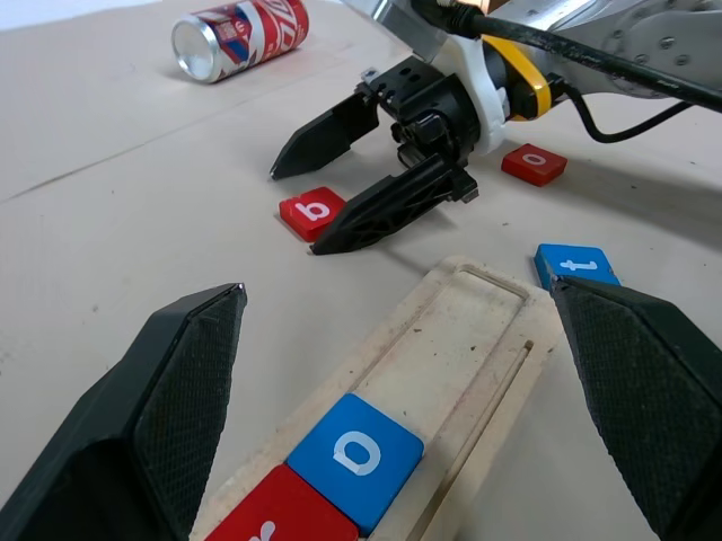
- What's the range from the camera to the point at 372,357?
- 0.171 meters
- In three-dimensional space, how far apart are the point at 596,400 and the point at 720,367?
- 0.026 meters
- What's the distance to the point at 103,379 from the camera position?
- 0.064 meters
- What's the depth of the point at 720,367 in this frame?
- 0.061 meters
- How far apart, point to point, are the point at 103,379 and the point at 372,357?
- 0.116 meters
